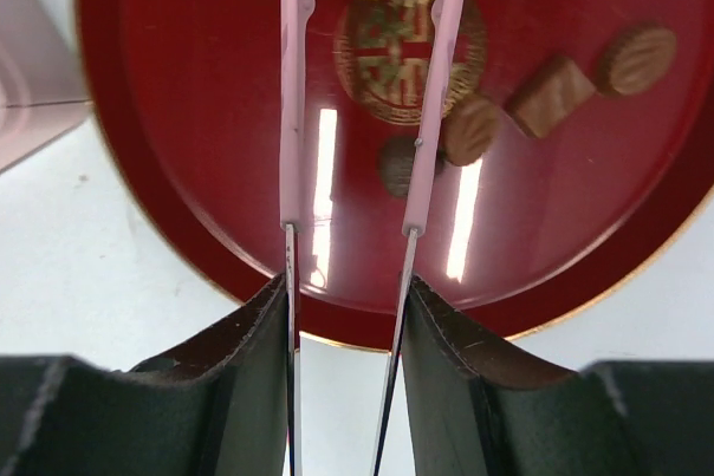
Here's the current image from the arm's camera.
Prompt: For someone facing the lens head-on, which arm, left or right, could reach the brown chunk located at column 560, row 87 without crossing their body?
Response: Left.

Prompt: If the gripper and the brown chunk were listed in the camera's left-to-right order, would the brown chunk come first?
Response: No.

